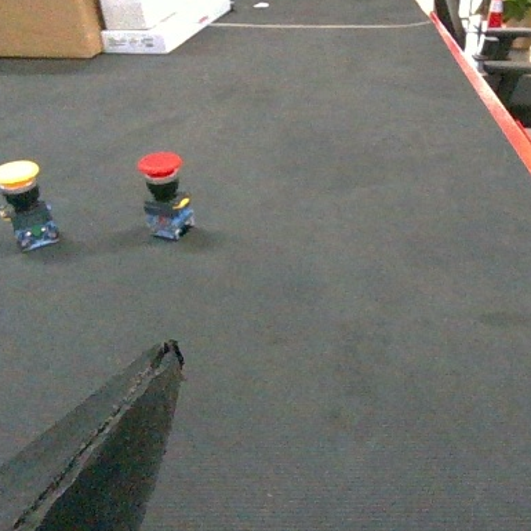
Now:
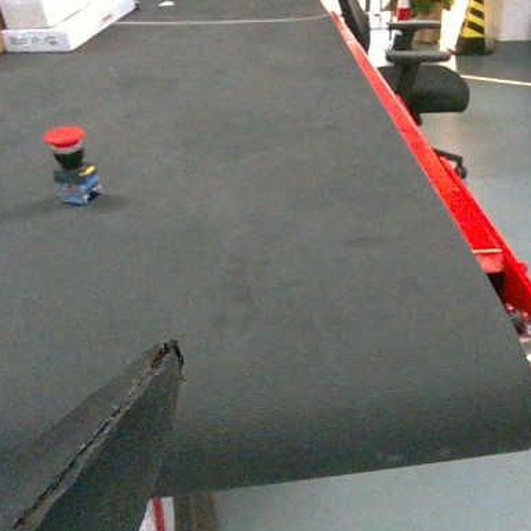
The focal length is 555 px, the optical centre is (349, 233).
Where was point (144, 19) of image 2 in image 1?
[239, 22]
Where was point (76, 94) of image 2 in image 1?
[170, 103]
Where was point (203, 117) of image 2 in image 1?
[302, 137]
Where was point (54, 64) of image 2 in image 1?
[149, 67]
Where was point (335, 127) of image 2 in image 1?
[450, 157]
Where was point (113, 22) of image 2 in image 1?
[209, 24]
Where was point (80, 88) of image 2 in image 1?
[174, 97]
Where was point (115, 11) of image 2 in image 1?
[211, 13]
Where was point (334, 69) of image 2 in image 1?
[442, 86]
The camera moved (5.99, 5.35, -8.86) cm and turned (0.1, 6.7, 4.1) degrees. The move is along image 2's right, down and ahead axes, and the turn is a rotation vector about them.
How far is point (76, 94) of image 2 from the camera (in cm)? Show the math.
Same point in image 1: (170, 103)
Lens distortion: small
Without the rotation = (170, 103) rotated by (-0.1, -6.7, -4.1) degrees = (86, 114)
Shift in y = 114 - 94 = 20 px
Pixels from centre = 114 - 233 = -119 px
Depth = (focal length * move down - pixels from centre * move ahead) / shift = (555 * 5.35 - (-119) * (-8.86)) / 20 = (2969.25 - 1054.34) / 20 = 1914.91 / 20 = 95.7 cm
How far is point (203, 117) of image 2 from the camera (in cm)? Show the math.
Same point in image 1: (302, 137)
Lens distortion: small
Without the rotation = (302, 137) rotated by (-0.1, -6.7, -4.1) degrees = (229, 142)
Shift in x = 229 - 203 = 26 px
Pixels from centre = 229 - 349 = -120 px
Depth = (focal length * move right - pixels from centre * move ahead) / shift = (555 * 5.99 - (-120) * (-8.86)) / 26 = (3324.45 - 1063.2) / 26 = 2261.25 / 26 = 87.0 cm
